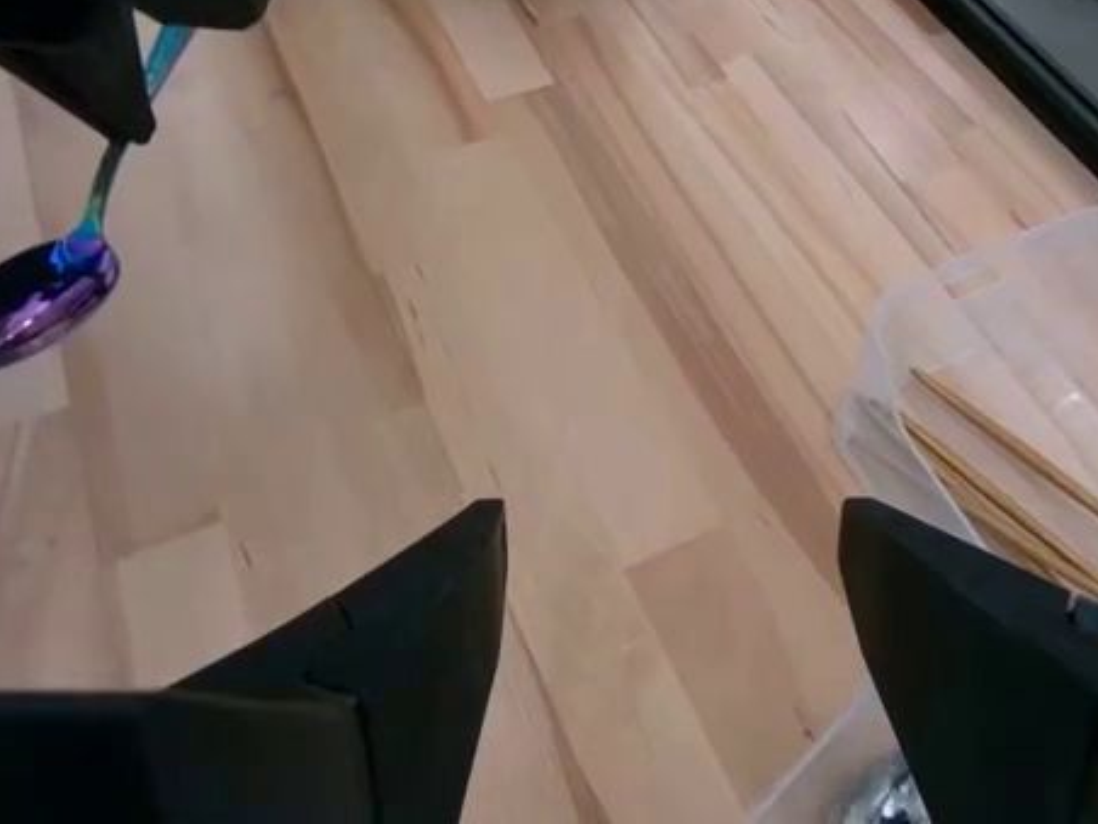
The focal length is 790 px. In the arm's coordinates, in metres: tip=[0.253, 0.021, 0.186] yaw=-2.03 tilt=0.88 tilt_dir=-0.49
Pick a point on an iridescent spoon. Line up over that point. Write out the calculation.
Iridescent spoon: at (47, 288)
Spot straight below the gripper: (617, 724)
Gap right in the picture: about -0.188 m
Gap up in the picture: about 0.114 m
Picture right, in the arm's axes = (cos(yaw), sin(yaw)) = (cos(-2.03), sin(-2.03)) = (-0.443, -0.896)
Picture up, in the arm's axes = (-sin(yaw), cos(yaw)) = (0.896, -0.443)
Move = gap right * picture right + gap up * picture up = -0.188 * (-0.443, -0.896) + 0.114 * (0.896, -0.443) = (0.185, 0.118) m
New position = tip + move = (0.253, 0.021) + (0.185, 0.118) = (0.438, 0.139) m
Length of the move = sqrt(0.185^2 + 0.118^2) = 0.219 m
Lined up already (within 0.02 m)? 0.219 >= 0.02, so no
